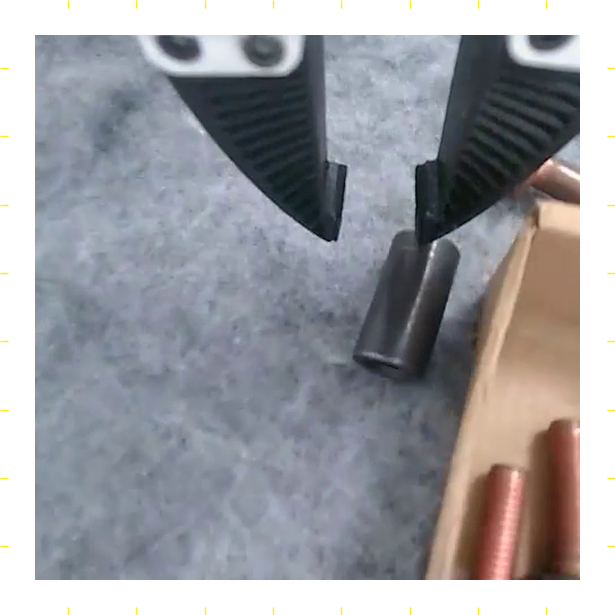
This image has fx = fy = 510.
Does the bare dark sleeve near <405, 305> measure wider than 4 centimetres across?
no
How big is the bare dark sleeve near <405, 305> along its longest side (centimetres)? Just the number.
3.6
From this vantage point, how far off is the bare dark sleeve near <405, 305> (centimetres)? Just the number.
12.8
